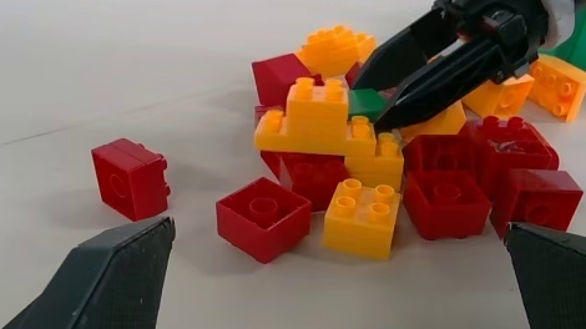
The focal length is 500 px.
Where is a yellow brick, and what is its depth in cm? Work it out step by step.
Position in the image: (360, 213)
Edges: (327, 211), (394, 225)
Apparent size = √((394 − 327)² + (225 − 211)²) = 68 px
Real size ≈ 3.2 cm
Depth = focal length × real size / apparent size = 500 × 3.2 / 68 = 23.5 cm
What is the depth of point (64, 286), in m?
0.068
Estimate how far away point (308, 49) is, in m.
0.368
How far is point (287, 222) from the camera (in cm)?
22.3
